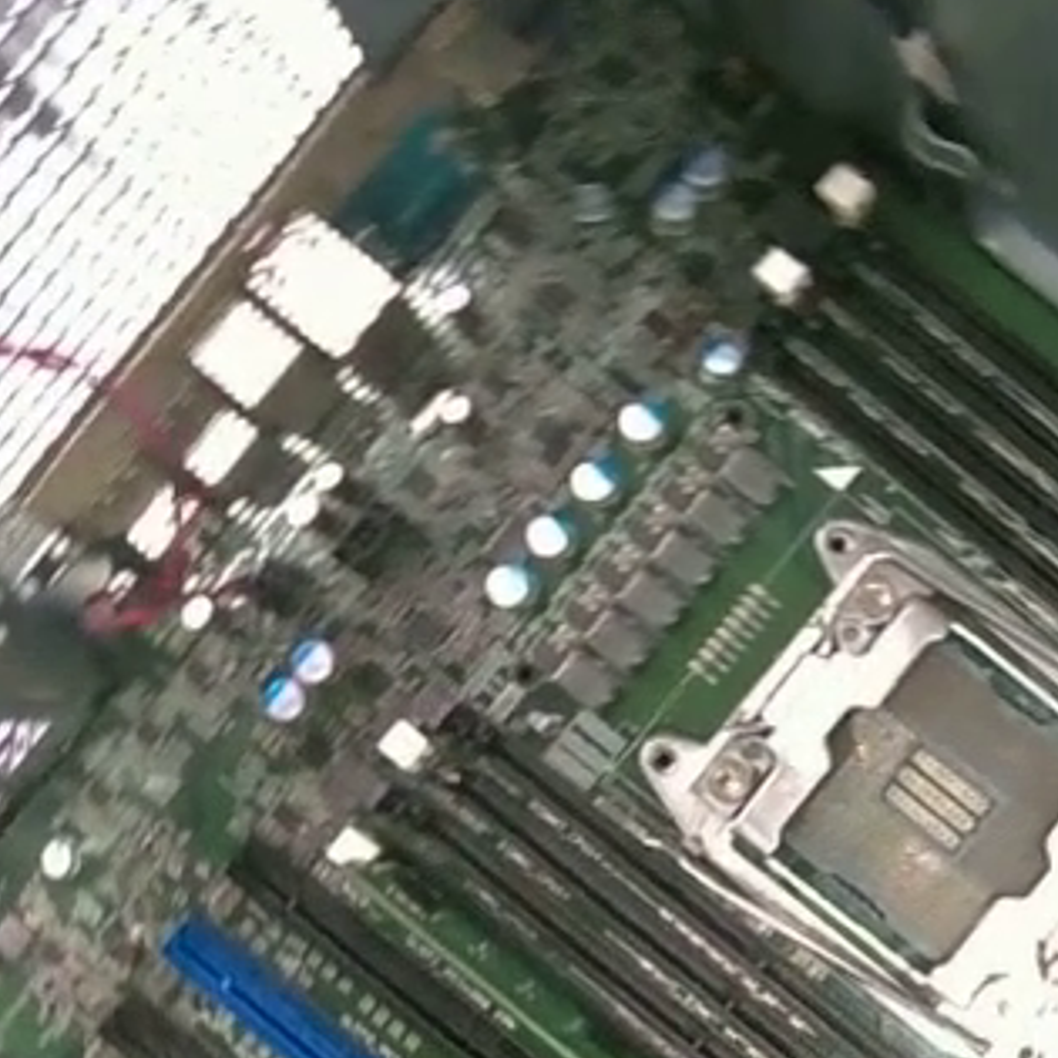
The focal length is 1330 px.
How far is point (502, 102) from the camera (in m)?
0.25
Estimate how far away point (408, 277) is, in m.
0.27
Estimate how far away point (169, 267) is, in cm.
22.4
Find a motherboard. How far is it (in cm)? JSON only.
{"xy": [659, 612], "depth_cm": 26.1}
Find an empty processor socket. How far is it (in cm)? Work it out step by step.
Position in the image: (948, 790)
Edges: (812, 945), (1055, 650)
Size in pixels = sqrt((1055 - 812)^2 + (945 - 650)^2) = 382 px
Actual size: about 7.6 cm
Distance from the camera = focal length * actual size / size in pixels = 1330 * 7.6 / 382 = 26.5 cm
